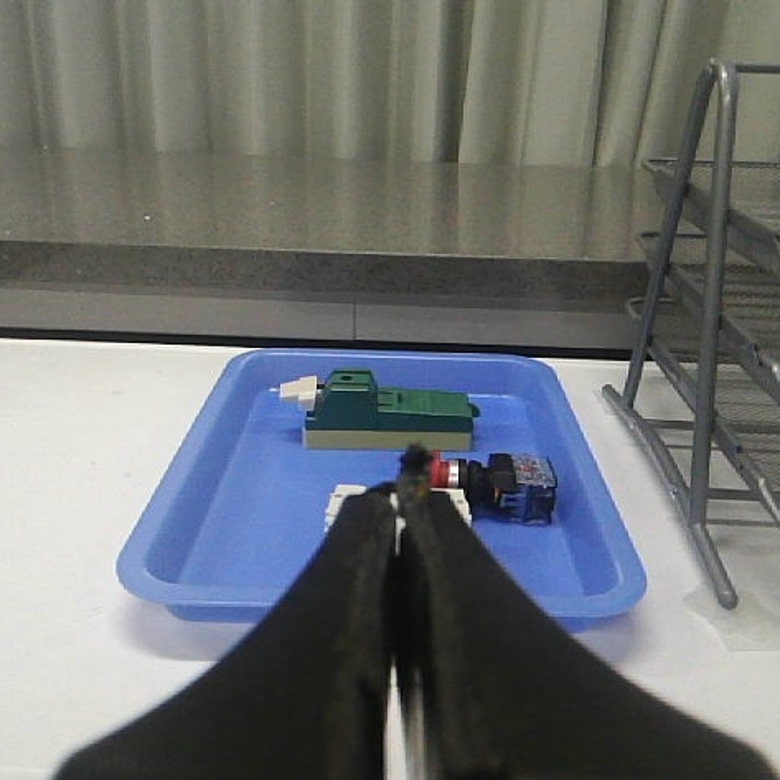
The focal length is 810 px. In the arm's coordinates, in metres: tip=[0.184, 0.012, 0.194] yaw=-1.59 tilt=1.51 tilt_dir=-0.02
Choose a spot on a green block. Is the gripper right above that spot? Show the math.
Green block: pixel (378, 411)
Going straight down, the gripper lands: below the image
Offset right in the image ≈ 0.004 m
Offset up in the image ≈ 0.392 m
Image right, in the arm's axes = (cos(yaw), sin(yaw)) = (cos(-1.59), sin(-1.59)) = (-0.019, -1.000)
Image up, in the arm's axes = (-sin(yaw), cos(yaw)) = (1.000, -0.019)
Move = offset right × image right + offset up × image up = 0.004 × (-0.019, -1.000) + 0.392 × (1.000, -0.019) = (0.392, -0.011) m
Goal = tip + move = (0.184, 0.012) + (0.392, -0.011) = (0.576, 0.001) m
Length of the move = √(0.392² + (-0.011)²) = 0.392 m
Lined up (within 0.02 m)? 0.392 ≥ 0.02, so no
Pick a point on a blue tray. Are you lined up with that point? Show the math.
Blue tray: pixel (197, 526)
Going straight down, the gripper lands: below the image
Offset right in the image ≈ -0.096 m
Offset up in the image ≈ 0.288 m
Image right, in the arm's axes = (cos(yaw), sin(yaw)) = (cos(-1.59), sin(-1.59)) = (-0.019, -1.000)
Image up, in the arm's axes = (-sin(yaw), cos(yaw)) = (1.000, -0.019)
Move = offset right × image right + offset up × image up = -0.096 × (-0.019, -1.000) + 0.288 × (1.000, -0.019) = (0.290, 0.091) m
Goal = tip + move = (0.184, 0.012) + (0.290, 0.091) = (0.474, 0.103) m
Length of the move = √(0.290² + 0.091²) = 0.304 m
Lined up (within 0.02 m)? 0.304 ≥ 0.02, so no
